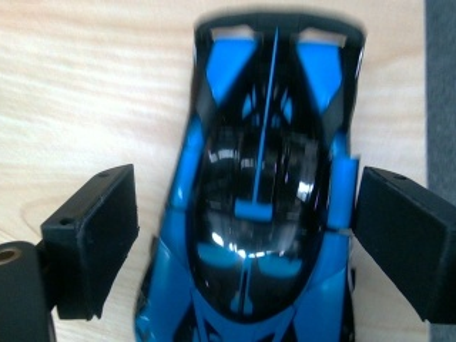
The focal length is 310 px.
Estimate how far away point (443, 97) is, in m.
0.824
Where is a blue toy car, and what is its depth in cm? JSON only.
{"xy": [247, 281], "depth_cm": 8.0}
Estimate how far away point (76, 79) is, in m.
0.167
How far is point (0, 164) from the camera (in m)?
0.150
